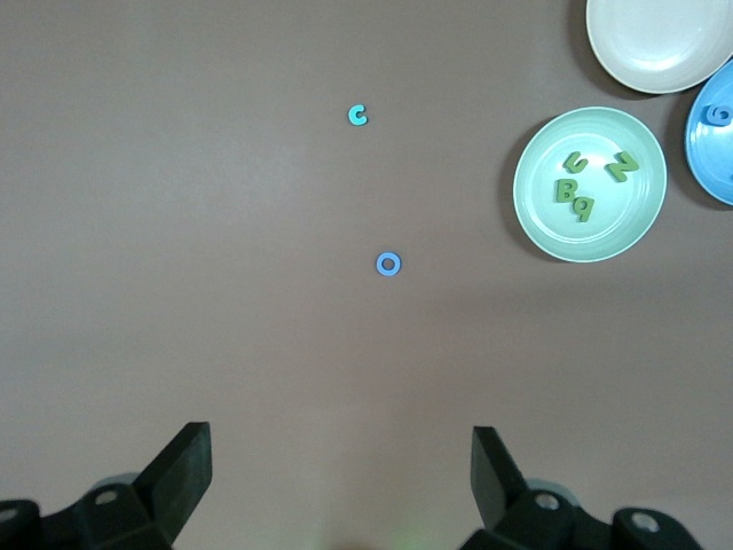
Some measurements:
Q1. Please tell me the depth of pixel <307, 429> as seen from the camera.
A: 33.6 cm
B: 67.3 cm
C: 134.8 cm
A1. B

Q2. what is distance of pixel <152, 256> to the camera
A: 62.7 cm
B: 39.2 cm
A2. A

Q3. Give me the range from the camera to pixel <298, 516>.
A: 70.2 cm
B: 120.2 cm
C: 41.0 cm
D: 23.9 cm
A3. A

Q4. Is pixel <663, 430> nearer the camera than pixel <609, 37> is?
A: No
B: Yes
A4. A

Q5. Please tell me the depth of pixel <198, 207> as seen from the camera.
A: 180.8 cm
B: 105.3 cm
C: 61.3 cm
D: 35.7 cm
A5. C

